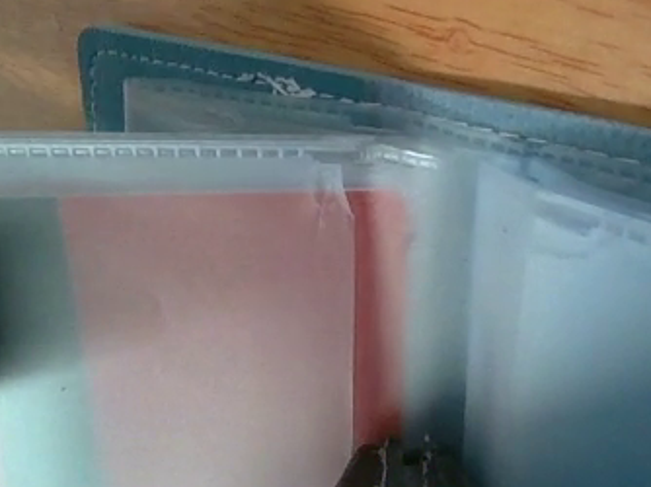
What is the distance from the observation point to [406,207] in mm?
80

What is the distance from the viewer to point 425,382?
85 millimetres

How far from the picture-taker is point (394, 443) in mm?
89

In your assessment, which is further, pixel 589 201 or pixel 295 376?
pixel 295 376

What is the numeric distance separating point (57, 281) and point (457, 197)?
43 mm

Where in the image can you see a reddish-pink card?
(133, 376)

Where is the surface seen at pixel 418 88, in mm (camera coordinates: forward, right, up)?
(83, 10, 17)

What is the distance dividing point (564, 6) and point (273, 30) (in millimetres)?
40

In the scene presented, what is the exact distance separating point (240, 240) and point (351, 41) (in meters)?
0.027

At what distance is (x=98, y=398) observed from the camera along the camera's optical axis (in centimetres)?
9.0

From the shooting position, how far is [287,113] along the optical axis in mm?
98

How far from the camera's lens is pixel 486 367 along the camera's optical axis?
0.080m

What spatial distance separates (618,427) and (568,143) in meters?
0.027

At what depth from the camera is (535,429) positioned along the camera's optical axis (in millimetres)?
78

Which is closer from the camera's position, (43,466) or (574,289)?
(574,289)

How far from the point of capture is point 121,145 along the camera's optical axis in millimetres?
78

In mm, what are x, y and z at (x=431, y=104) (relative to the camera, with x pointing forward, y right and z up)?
(82, 12, 15)
